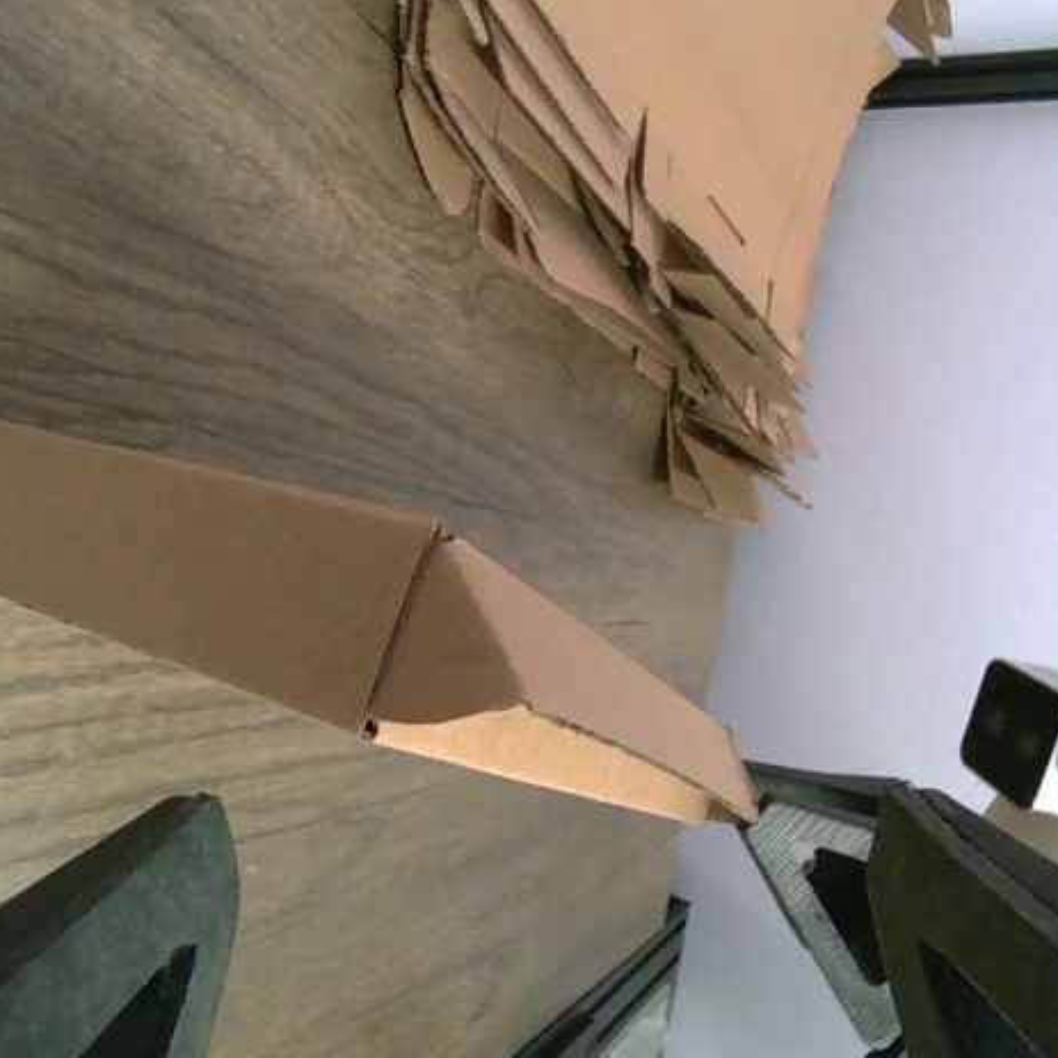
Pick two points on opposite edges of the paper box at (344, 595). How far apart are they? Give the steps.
True span ≈ 3.1 cm
Edge pixels: (299, 710), (379, 508)
Apparent span = √((379 - 299)² + (710 - 508)²) = 217 px
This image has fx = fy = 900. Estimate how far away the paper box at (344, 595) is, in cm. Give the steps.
Depth = focal length × true span / apparent span = 900 × 3.1 / 217 = 12.9 cm
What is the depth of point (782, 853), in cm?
27.3
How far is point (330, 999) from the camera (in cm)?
34.3
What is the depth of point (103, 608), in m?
0.149
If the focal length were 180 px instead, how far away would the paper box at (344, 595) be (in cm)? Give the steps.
Depth = focal length × true span / apparent span = 180 × 3.1 / 217 = 2.6 cm
